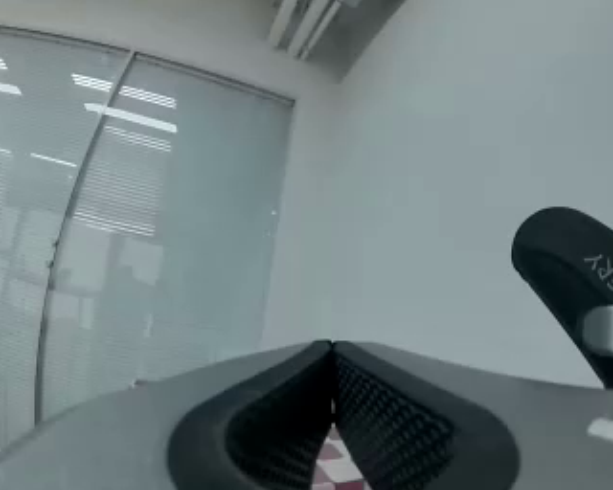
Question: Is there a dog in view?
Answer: No, there isn't one.

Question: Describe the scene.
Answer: The view looks up past a gripper with dark textured pads towards a plain pale wall. On the left are tall glass panels with lights and blinds showing in them. A dark rounded object with pale lettering sticks in from the right.

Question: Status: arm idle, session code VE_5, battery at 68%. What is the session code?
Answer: The session code is VE_5.

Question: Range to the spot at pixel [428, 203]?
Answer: 35.2 inches

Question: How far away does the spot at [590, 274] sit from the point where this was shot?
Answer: 5.3 inches

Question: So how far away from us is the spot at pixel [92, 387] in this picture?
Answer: 46.8 inches

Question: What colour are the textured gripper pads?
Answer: Black

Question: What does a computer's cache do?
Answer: It keeps frequently used data close at hand so it can be reached faster.

